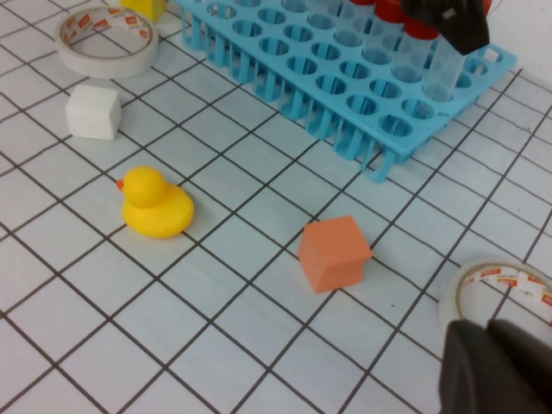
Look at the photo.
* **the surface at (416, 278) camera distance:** 0.384 meters
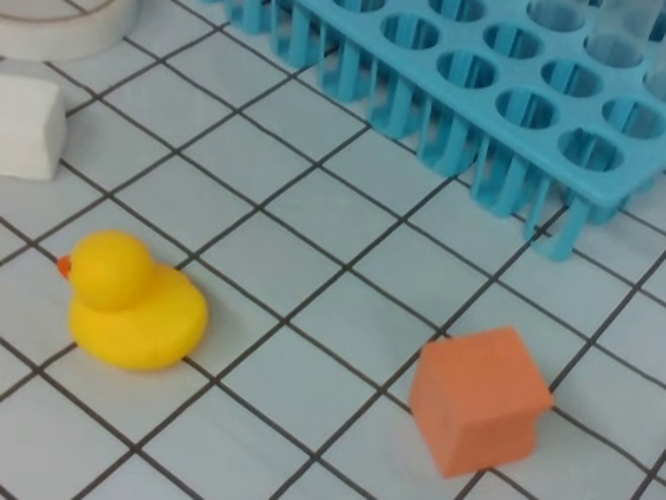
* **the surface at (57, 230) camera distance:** 0.414 meters
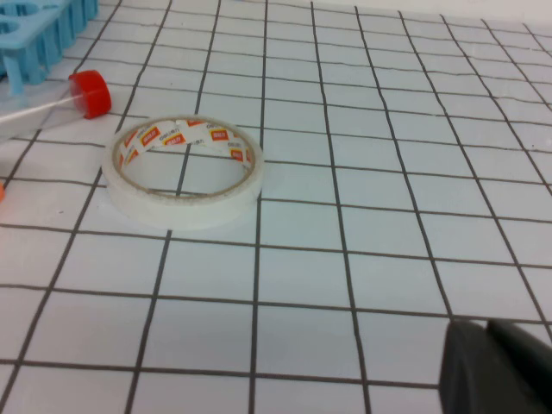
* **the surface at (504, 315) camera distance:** 0.268 meters
